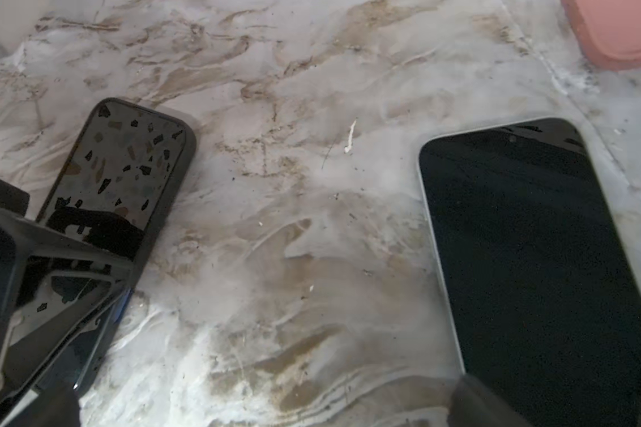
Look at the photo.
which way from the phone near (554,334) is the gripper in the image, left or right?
Left

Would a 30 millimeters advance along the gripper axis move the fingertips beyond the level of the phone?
No

